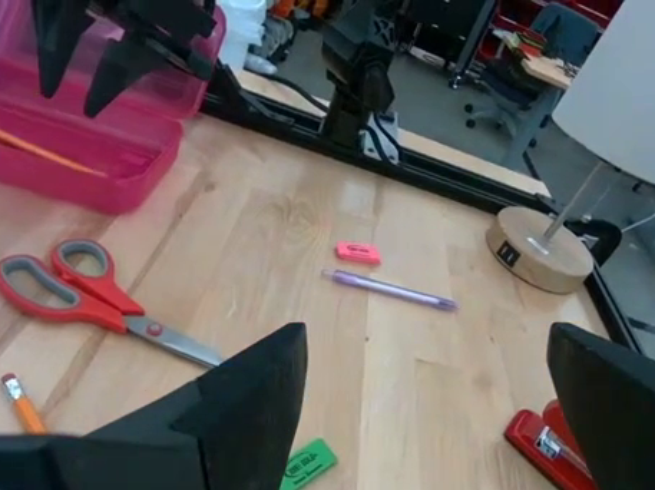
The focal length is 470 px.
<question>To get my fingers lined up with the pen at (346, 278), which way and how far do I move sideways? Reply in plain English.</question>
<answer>The lateral shift required before the jaws line up with the pen at (346, 278) is 4.5 cm left.</answer>
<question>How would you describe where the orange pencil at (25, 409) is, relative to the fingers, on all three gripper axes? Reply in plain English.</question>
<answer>Expressed in the hand's own frame, the displacement to the orange pencil at (25, 409) is 21.2 cm left, 11.4 cm down and 11.7 cm forward.</answer>
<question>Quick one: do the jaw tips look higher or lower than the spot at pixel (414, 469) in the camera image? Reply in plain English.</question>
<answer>In the camera image, the jaw tips appear higher than the spot at pixel (414, 469).</answer>
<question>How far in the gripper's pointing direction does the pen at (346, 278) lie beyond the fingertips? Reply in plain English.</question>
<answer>The axial distance from the jaws to the pen at (346, 278) is 31.5 cm.</answer>
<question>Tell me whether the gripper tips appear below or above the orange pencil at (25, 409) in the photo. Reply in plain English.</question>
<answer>In the photo, the gripper tips are above the orange pencil at (25, 409).</answer>
